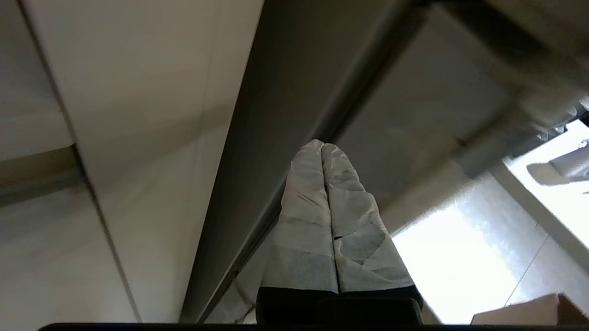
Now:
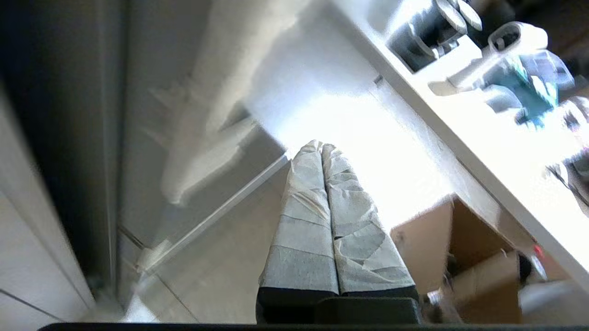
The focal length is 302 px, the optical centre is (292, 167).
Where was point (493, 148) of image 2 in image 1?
out of view
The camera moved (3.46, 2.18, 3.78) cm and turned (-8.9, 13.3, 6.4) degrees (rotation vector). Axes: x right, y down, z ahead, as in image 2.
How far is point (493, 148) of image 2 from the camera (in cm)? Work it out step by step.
In image 1: out of view, so can't triangulate
Depth by eye ≈ 72.4 cm
